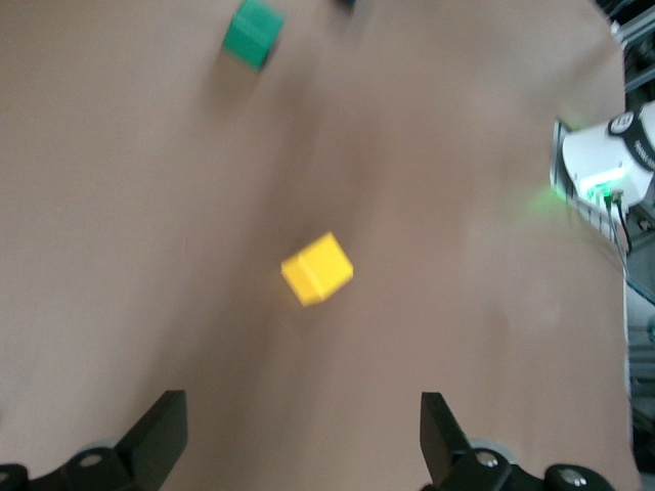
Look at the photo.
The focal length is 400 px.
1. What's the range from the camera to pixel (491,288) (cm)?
About 61.2 cm
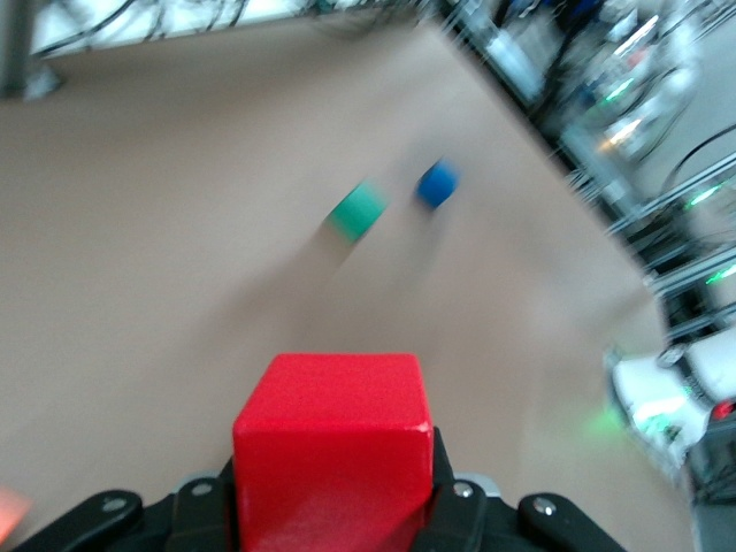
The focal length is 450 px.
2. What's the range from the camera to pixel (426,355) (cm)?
About 59.5 cm
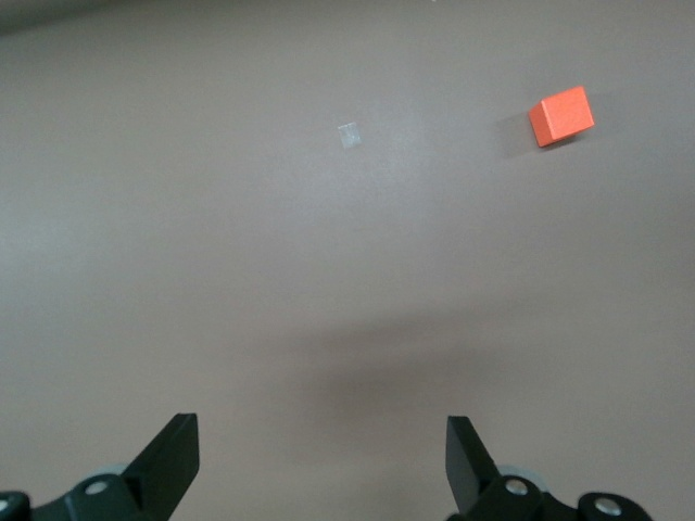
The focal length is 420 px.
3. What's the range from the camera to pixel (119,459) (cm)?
About 62.8 cm
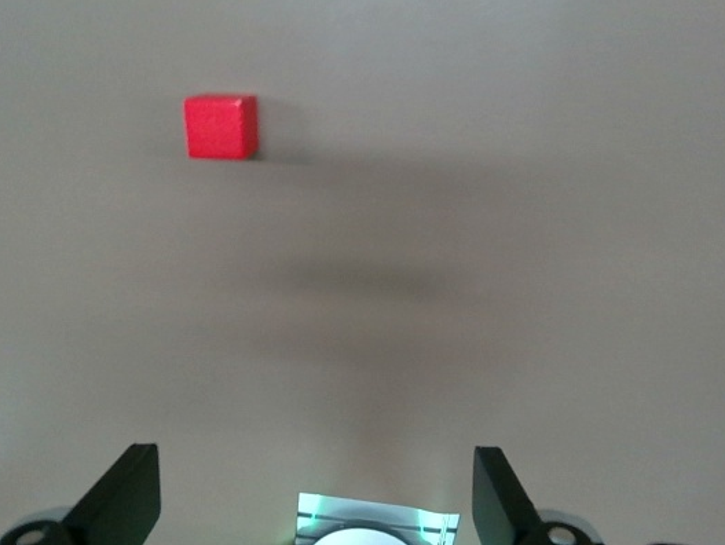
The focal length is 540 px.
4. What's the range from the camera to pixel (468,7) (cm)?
About 42.3 cm
